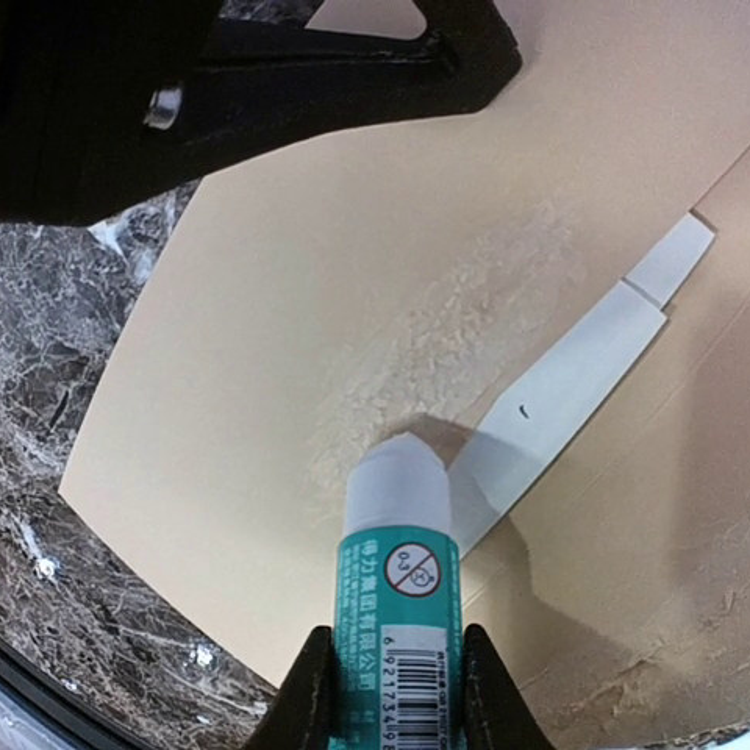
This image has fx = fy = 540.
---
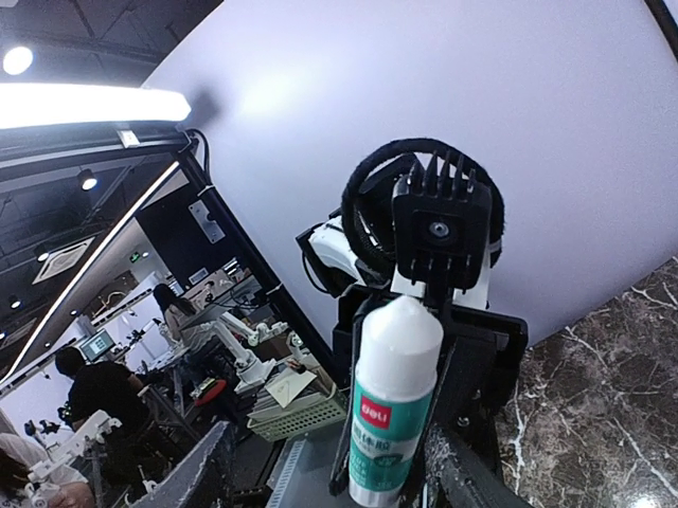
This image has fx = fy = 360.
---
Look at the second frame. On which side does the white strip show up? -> left
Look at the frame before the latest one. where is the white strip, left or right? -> right
